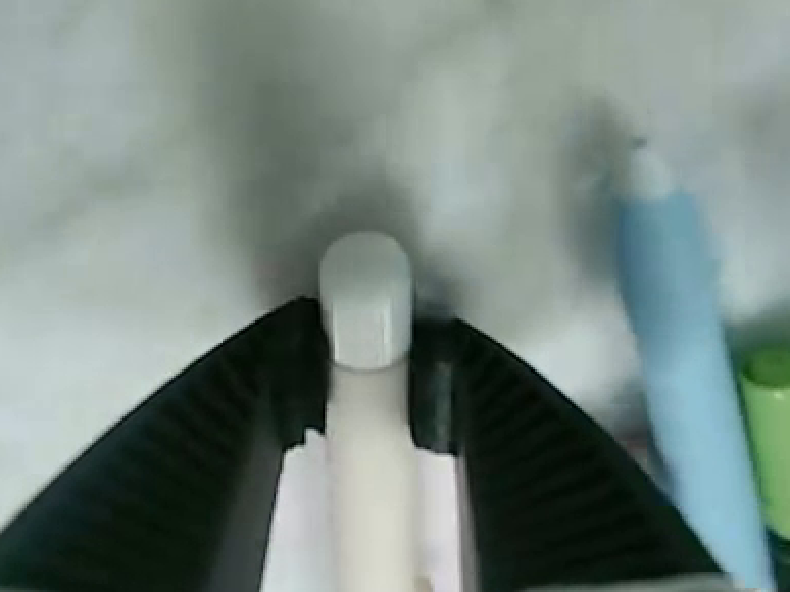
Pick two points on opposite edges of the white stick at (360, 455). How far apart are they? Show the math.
Actual span ~ 1.3 cm
Opposite edges: (330, 457), (416, 454)
Span in the image = sqrt((416 - 330)**2 + (457 - 454)**2) = 86 px
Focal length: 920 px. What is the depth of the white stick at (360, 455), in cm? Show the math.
Distance = focal length * actual span / span in the image = 920 * 1.3 / 86 = 13.9 cm
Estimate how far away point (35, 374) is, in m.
0.15
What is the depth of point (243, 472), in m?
0.10
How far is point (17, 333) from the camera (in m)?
0.15
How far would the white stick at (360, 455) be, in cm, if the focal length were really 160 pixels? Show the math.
Distance = focal length * actual span / span in the image = 160 * 1.3 / 86 = 2.4 cm
